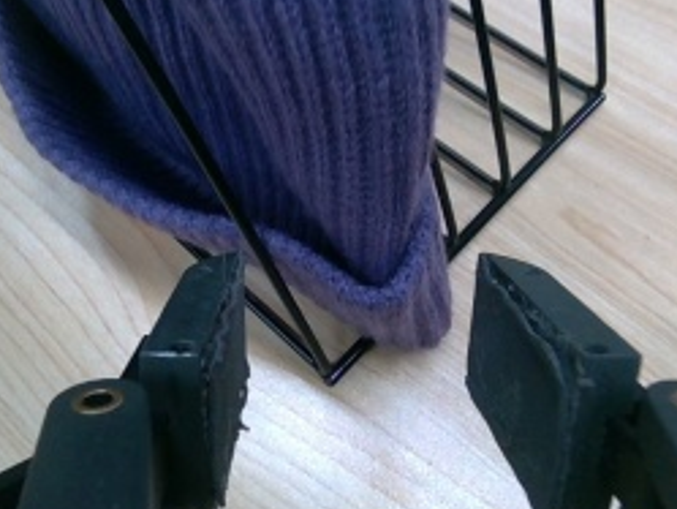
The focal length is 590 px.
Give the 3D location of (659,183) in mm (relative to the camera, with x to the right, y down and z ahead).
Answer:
(119, -26, 225)

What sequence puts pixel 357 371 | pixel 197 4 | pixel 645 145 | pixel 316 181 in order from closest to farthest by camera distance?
1. pixel 197 4
2. pixel 316 181
3. pixel 357 371
4. pixel 645 145

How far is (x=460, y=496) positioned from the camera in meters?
0.17

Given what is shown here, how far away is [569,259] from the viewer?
0.21 meters

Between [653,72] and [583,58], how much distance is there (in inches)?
1.13

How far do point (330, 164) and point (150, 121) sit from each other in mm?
91

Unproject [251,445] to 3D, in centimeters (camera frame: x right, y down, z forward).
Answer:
(-2.7, 5.9, 18.0)

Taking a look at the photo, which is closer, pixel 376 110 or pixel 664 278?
pixel 376 110

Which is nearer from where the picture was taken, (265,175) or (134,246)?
(265,175)

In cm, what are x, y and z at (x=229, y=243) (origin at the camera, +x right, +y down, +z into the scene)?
(-2.8, -0.3, 15.3)

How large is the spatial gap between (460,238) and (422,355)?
4.5 cm

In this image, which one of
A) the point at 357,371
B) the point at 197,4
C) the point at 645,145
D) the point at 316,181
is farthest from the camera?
the point at 645,145

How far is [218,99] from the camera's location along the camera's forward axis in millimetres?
120

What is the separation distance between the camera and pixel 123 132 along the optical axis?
0.648 ft

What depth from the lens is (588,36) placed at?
0.848 ft

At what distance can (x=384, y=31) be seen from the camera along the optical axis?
0.09 m

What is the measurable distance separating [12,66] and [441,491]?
0.620 feet

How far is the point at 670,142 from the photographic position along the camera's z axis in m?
0.23

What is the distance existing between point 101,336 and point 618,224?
7.31 inches

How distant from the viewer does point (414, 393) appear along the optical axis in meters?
0.19

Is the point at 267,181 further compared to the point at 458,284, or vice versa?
the point at 458,284

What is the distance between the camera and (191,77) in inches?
4.64

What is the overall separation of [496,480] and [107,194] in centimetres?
14.2
